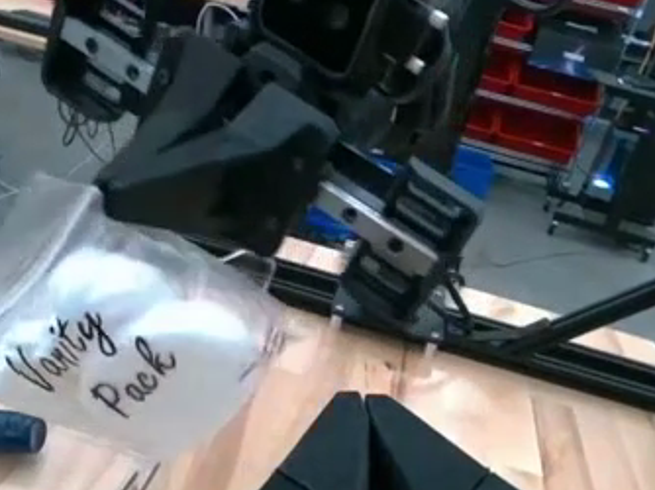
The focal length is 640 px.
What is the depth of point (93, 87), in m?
0.257
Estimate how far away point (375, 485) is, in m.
0.087
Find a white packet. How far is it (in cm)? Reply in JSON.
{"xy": [102, 330], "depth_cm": 18.5}
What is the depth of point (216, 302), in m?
0.201
